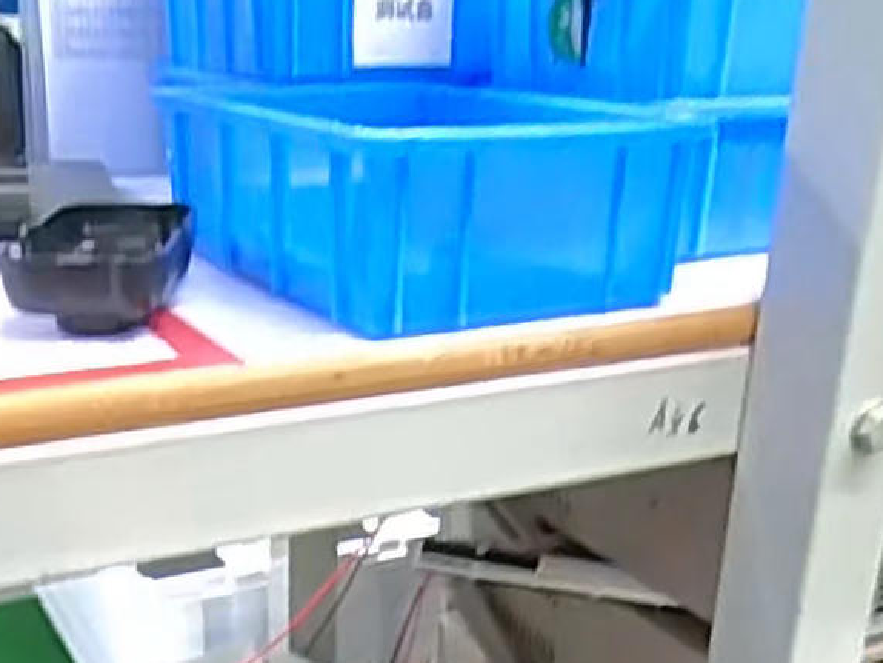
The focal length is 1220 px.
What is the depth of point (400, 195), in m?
0.422
